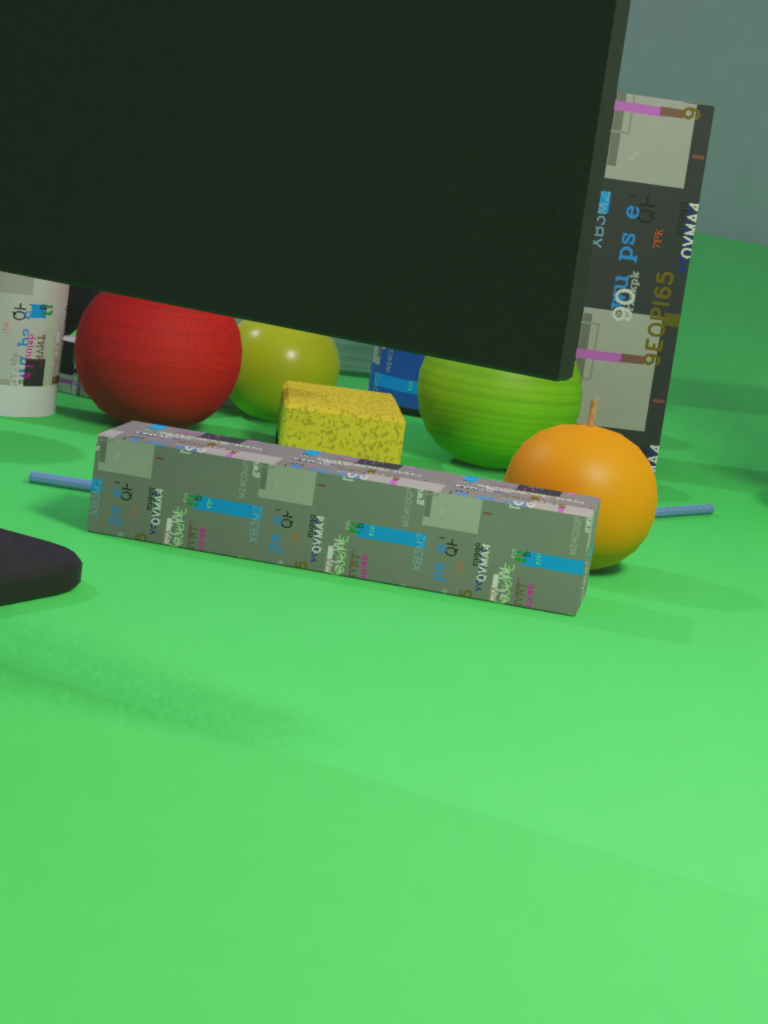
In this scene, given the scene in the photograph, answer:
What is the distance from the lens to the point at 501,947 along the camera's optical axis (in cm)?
42.9

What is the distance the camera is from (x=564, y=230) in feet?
1.648

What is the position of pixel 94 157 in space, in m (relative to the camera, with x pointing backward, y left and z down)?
(-0.569, 0.078, -0.096)

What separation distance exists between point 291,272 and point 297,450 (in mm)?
250

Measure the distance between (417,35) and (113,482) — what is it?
29.0 centimetres

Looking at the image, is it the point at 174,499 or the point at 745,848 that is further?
the point at 174,499

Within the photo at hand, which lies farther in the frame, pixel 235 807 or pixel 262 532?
pixel 262 532

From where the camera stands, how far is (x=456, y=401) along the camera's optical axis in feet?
3.346

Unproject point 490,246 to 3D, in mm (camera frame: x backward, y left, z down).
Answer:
(-512, -26, -65)

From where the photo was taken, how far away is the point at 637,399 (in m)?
1.103

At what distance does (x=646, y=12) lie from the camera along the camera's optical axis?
18.770 feet

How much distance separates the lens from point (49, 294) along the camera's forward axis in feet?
3.296

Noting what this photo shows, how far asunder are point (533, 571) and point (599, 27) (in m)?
0.284

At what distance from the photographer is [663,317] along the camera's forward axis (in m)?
1.096

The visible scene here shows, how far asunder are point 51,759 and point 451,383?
1.769ft

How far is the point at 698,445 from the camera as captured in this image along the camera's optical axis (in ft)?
4.114

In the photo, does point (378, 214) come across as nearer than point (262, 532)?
Yes
